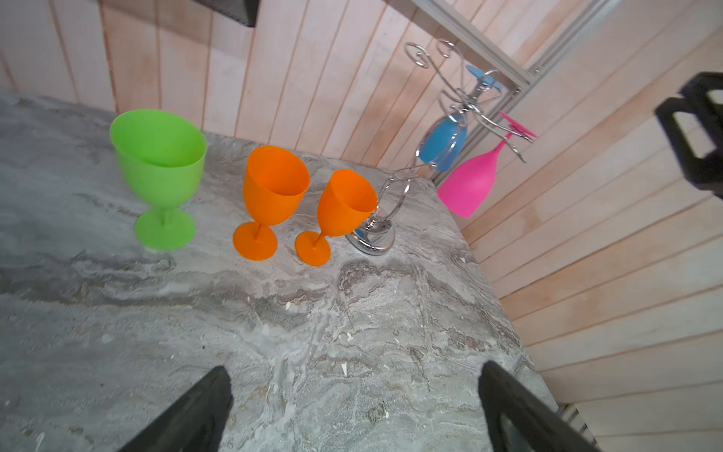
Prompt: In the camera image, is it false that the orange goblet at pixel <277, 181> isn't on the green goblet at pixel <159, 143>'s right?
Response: yes

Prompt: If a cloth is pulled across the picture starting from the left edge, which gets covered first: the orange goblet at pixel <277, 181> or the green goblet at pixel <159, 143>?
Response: the green goblet

